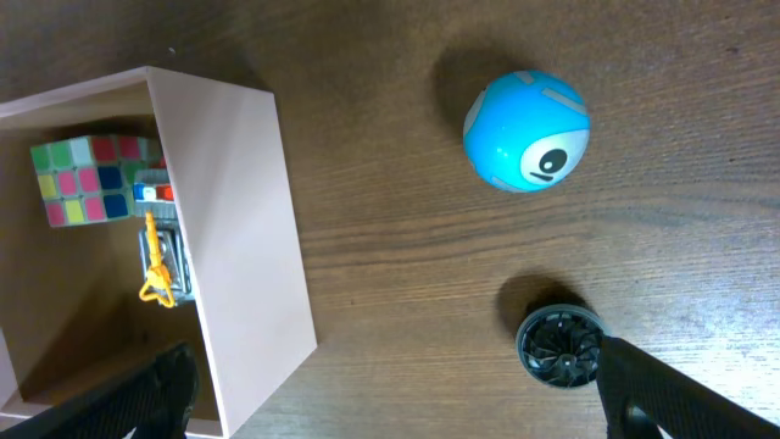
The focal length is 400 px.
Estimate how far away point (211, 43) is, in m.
0.280
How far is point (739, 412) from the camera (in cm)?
6.2
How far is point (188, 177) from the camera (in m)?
0.195
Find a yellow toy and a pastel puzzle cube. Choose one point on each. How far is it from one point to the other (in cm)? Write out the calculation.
Yellow toy: pixel (159, 276), depth ≈ 22.5 cm
Pastel puzzle cube: pixel (88, 165), depth ≈ 25.4 cm
Gap across the image ≈ 9.2 cm
Depth gap = 25.4 - 22.5 = 2.9 cm
Distance = √(gap across the image² + depth gap²) = √(9.2² + 2.9²) = 9.6 cm
